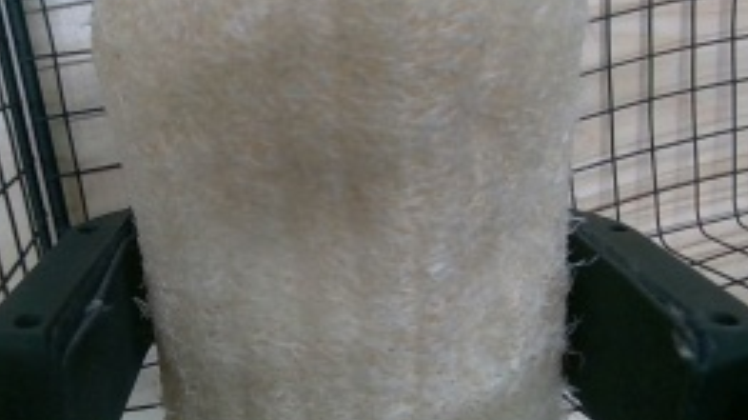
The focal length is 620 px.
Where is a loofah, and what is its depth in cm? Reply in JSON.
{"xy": [338, 55], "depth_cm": 5.9}
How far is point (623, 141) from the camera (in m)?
0.178
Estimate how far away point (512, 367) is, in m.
0.075
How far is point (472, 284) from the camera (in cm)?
6.9
